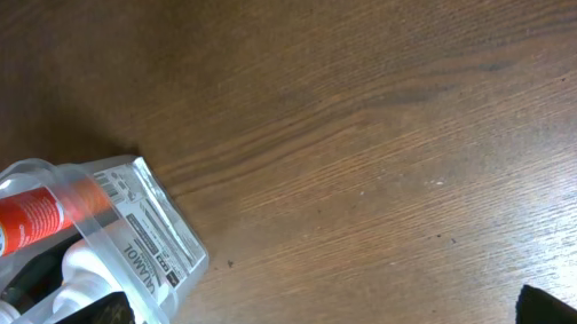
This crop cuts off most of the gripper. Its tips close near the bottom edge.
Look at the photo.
* **the container at <144, 216> observed depth:** 25.2 centimeters
* **the container at <144, 216> lateral side relative to the gripper:** Left
